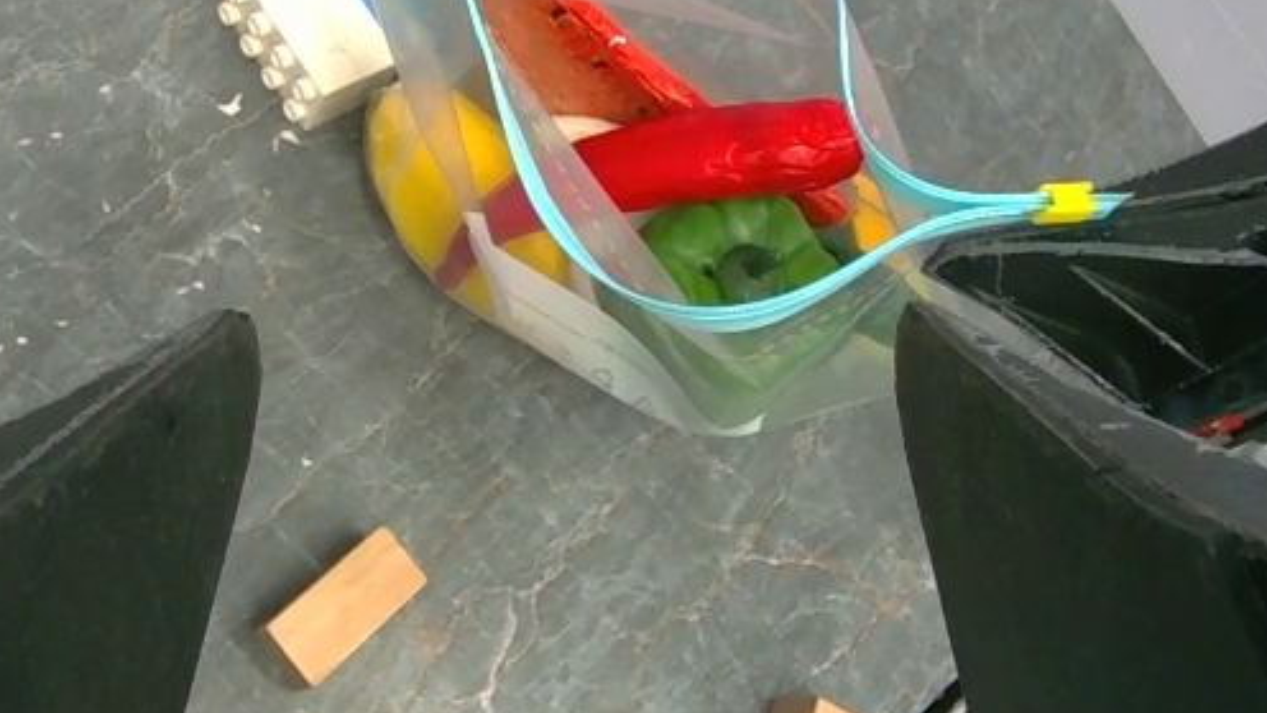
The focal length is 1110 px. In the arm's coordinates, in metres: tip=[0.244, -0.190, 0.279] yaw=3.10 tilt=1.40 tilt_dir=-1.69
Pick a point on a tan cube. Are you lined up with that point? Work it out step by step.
Tan cube: pixel (369, 586)
Spot straight below the gripper: (230, 604)
Offset right in the picture ≈ 0.040 m
Offset up in the picture ≈ 0.005 m
Picture right, in the arm's axes = (cos(yaw), sin(yaw)) = (cos(3.10), sin(3.10)) = (-0.999, 0.042)
Picture up, in the arm's axes = (-sin(yaw), cos(yaw)) = (-0.042, -0.999)
Move = offset right × picture right + offset up × picture up = 0.040 × (-0.999, 0.042) + 0.005 × (-0.042, -0.999) = (-0.040, -0.003) m
New position = tip + move = (0.244, -0.190) + (-0.040, -0.003) = (0.204, -0.193) m
Distance to move = √((-0.040)² + (-0.003)²) = 0.040 m
Lined up (within 0.02 m)? 0.040 ≥ 0.02, so no
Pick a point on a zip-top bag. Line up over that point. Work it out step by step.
Zip-top bag: pixel (647, 190)
Spot straight below the gripper: (230, 604)
Offset right in the picture ≈ 0.081 m
Offset up in the picture ≈ 0.101 m
Picture right, in the arm's axes = (cos(yaw), sin(yaw)) = (cos(3.10), sin(3.10)) = (-0.999, 0.042)
Picture up, in the arm's axes = (-sin(yaw), cos(yaw)) = (-0.042, -0.999)
Move = offset right × picture right + offset up × picture up = 0.081 × (-0.999, 0.042) + 0.101 × (-0.042, -0.999) = (-0.085, -0.097) m
New position = tip + move = (0.244, -0.190) + (-0.085, -0.097) = (0.159, -0.287) m
Distance to move = √((-0.085)² + (-0.097)²) = 0.129 m
Lined up to begin with (within 0.02 m)? 0.129 ≥ 0.02, so no
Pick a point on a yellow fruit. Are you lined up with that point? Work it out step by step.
Yellow fruit: pixel (407, 177)
Spot straight below the gripper: (230, 604)
Offset right in the picture ≈ 0.035 m
Offset up in the picture ≈ 0.146 m
Picture right, in the arm's axes = (cos(yaw), sin(yaw)) = (cos(3.10), sin(3.10)) = (-0.999, 0.042)
Picture up, in the arm's axes = (-sin(yaw), cos(yaw)) = (-0.042, -0.999)
Move = offset right × picture right + offset up × picture up = 0.035 × (-0.999, 0.042) + 0.146 × (-0.042, -0.999) = (-0.041, -0.144) m
New position = tip + move = (0.244, -0.190) + (-0.041, -0.144) = (0.203, -0.334) m
Distance to move = √((-0.041)² + (-0.144)²) = 0.150 m
Lined up (within 0.02 m)? 0.150 ≥ 0.02, so no
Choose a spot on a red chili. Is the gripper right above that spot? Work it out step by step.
Red chili: pixel (739, 152)
Spot straight below the gripper: (230, 604)
Offset right in the picture ≈ 0.097 m
Offset up in the picture ≈ 0.105 m
Picture right, in the arm's axes = (cos(yaw), sin(yaw)) = (cos(3.10), sin(3.10)) = (-0.999, 0.042)
Picture up, in the arm's axes = (-sin(yaw), cos(yaw)) = (-0.042, -0.999)
Move = offset right × picture right + offset up × picture up = 0.097 × (-0.999, 0.042) + 0.105 × (-0.042, -0.999) = (-0.101, -0.101) m
New position = tip + move = (0.244, -0.190) + (-0.101, -0.101) = (0.143, -0.291) m
Distance to move = √((-0.101)² + (-0.101)²) = 0.143 m
Lined up (within 0.02 m)? 0.143 ≥ 0.02, so no
